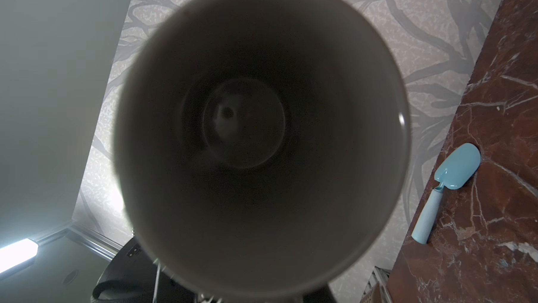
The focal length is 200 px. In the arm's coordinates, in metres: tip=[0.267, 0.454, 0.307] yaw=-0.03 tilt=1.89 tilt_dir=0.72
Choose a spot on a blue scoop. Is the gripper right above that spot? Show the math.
Blue scoop: pixel (448, 180)
Spot straight below the gripper: below the image
Offset right in the image ≈ 0.193 m
Offset up in the image ≈ 0.271 m
Image right, in the arm's axes = (cos(yaw), sin(yaw)) = (cos(-0.03), sin(-0.03)) = (1.000, -0.030)
Image up, in the arm's axes = (-sin(yaw), cos(yaw)) = (0.030, 1.000)
Move = offset right · image right + offset up · image up = 0.193 · (1.000, -0.030) + 0.271 · (0.030, 1.000) = (0.201, 0.265) m
Target = tip + move = (0.267, 0.454) + (0.201, 0.265) = (0.468, 0.719) m
Distance to move = √(0.201² + 0.265²) = 0.333 m
Lined up (within 0.02 m)? 0.333 ≥ 0.02, so no
